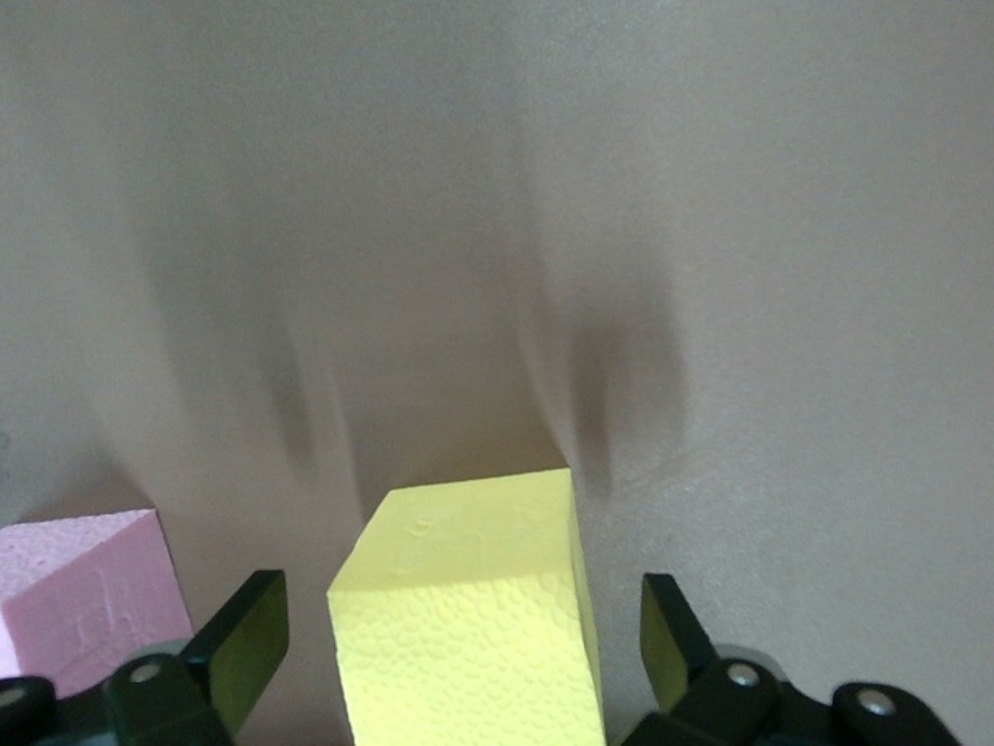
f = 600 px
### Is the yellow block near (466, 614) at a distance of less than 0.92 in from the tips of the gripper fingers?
No.

